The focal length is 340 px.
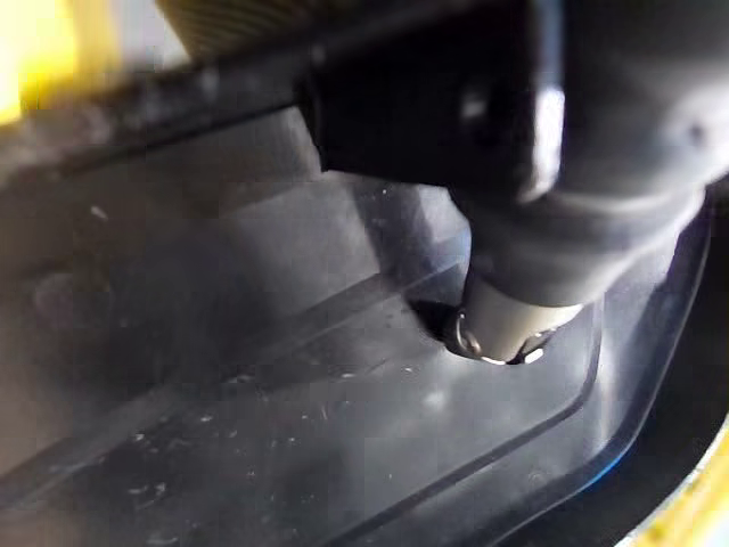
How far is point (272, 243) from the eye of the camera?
109 millimetres

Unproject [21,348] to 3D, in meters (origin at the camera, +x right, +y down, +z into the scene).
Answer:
(-0.111, 0.020, 0.107)

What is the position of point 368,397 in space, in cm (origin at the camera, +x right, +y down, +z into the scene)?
(-0.2, 4.1, 12.5)

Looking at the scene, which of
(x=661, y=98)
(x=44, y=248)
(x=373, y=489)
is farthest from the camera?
(x=373, y=489)

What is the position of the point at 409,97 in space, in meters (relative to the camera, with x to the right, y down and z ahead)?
(0.007, -0.040, 0.073)

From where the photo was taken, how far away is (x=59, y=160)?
9.3 centimetres

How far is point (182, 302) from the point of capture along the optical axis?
115 mm

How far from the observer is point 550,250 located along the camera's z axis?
0.077 m

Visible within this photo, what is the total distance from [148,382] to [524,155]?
13.4 cm

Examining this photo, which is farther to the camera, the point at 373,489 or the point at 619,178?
the point at 373,489

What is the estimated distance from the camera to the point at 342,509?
14.0 centimetres

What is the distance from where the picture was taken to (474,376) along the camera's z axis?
142 millimetres

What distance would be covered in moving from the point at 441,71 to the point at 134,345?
4.86 inches

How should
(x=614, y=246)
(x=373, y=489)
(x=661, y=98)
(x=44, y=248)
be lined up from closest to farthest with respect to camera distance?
(x=661, y=98) → (x=614, y=246) → (x=44, y=248) → (x=373, y=489)

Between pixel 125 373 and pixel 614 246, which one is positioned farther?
pixel 125 373

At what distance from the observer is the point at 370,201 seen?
0.102 meters

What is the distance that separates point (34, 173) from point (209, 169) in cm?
4.5

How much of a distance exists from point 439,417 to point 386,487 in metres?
0.037

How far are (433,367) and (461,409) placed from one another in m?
0.030

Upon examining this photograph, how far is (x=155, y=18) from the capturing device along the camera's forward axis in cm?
10.0

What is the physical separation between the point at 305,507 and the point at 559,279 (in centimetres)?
12.5

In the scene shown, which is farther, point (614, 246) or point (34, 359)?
point (34, 359)

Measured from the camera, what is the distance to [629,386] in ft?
0.552
